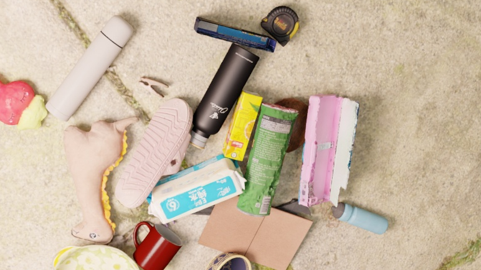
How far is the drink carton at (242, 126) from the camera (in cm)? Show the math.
Edge pixels: (252, 92), (231, 159)
Physical span parallel to the image plane ≈ 14.0 cm
Apparent span = √((252 − 231)² + (159 − 92)²) = 70 px
Focal length ≈ 570 px
Distance = focal length × physical span / apparent span = 570 × 14.0 / 70 = 114.0 cm
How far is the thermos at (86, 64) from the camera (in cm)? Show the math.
Edge pixels: (125, 20), (54, 116)
Physical span parallel to the image plane ≈ 22.8 cm
Apparent span = √((125 − 54)² + (116 − 20)²) = 119 px
Distance = focal length × physical span / apparent span = 570 × 22.8 / 119 = 109.2 cm
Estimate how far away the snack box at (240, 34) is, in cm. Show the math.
Edge pixels: (194, 24), (275, 46)
Physical span parallel to the image plane ≈ 15.8 cm
Apparent span = √((275 − 194)² + (46 − 24)²) = 84 px
Distance = focal length × physical span / apparent span = 570 × 15.8 / 84 = 107.2 cm
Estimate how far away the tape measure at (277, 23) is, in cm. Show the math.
Edge pixels: (269, 11), (294, 35)
Physical span parallel to the image plane ≈ 6.6 cm
Apparent span = √((294 − 269)² + (35 − 11)²) = 35 px
Distance = focal length × physical span / apparent span = 570 × 6.6 / 35 = 107.5 cm
